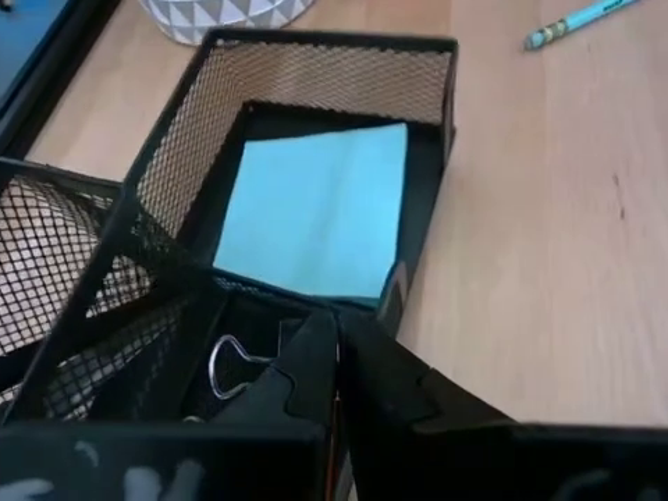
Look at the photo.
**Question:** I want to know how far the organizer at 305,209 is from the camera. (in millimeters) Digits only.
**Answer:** 201

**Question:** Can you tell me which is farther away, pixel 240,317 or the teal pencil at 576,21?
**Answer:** teal pencil at 576,21

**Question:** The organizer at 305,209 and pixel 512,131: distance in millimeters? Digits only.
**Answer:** 113

